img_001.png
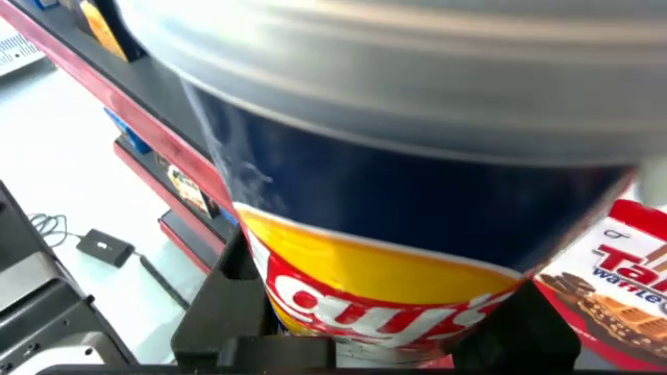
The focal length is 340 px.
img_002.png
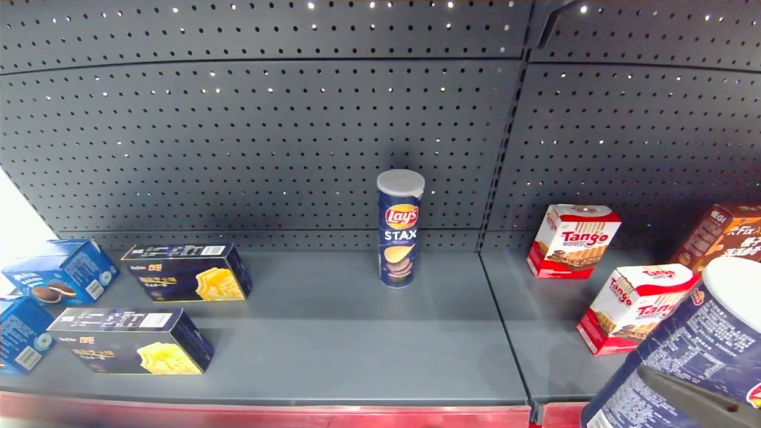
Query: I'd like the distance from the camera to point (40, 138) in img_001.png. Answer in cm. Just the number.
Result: 178
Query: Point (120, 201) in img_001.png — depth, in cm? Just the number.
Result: 149
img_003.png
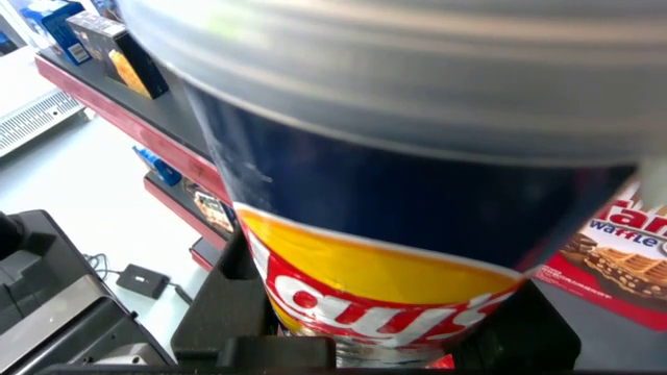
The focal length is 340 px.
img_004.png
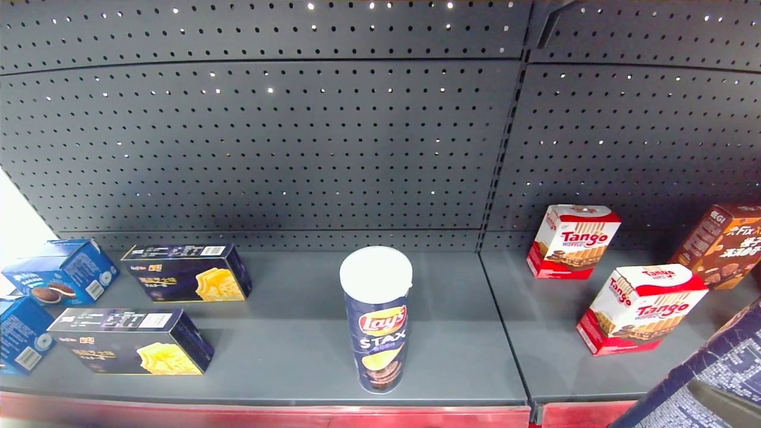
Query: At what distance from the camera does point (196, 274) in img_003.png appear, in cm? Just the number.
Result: 140
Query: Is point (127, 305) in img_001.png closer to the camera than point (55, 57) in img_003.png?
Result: No
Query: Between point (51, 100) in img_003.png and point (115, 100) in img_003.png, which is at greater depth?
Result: point (51, 100) in img_003.png
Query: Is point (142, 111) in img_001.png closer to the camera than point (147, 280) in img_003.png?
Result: Yes
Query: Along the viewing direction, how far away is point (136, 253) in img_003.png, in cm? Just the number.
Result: 153
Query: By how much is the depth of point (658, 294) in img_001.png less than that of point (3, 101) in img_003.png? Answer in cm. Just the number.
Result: 183
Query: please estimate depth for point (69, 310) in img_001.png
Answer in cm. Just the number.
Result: 40
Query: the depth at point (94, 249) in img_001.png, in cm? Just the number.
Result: 137
